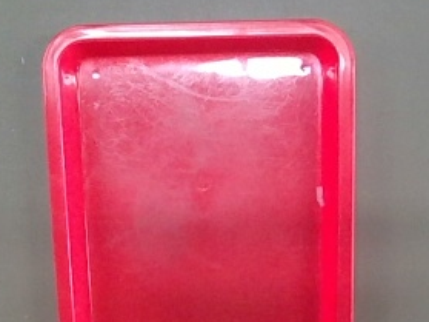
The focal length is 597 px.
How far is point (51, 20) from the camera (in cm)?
52.4
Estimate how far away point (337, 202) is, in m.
0.531
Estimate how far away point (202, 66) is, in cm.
52.9
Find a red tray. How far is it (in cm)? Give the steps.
Location: (200, 222)
Opposite edges: (51, 214), (353, 206)
Size in pixels = √((353 - 51)² + (214 - 206)²) = 302 px
Physical size ≈ 26.5 cm
Depth = focal length · physical size / size in pixels = 597 · 26.5 / 302 = 52.4 cm
